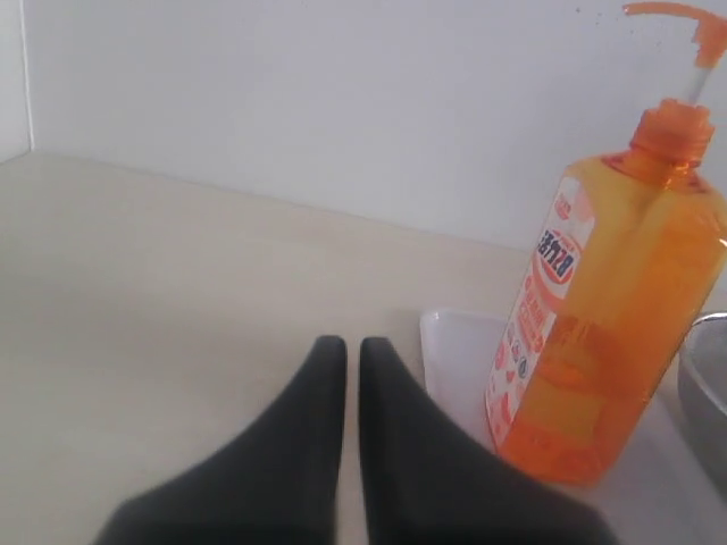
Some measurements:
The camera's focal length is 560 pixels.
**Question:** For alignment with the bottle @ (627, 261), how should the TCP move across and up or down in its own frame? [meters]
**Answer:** right by 0.13 / down by 0.03

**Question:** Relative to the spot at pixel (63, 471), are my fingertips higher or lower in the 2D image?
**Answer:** higher

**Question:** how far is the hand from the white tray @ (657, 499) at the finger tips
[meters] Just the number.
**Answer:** 0.34

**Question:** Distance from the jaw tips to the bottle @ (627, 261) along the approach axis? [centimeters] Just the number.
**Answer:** 16

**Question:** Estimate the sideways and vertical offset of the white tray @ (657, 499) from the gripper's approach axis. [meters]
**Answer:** right by 0.19 / down by 0.21

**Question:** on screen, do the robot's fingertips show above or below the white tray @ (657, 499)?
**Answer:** above

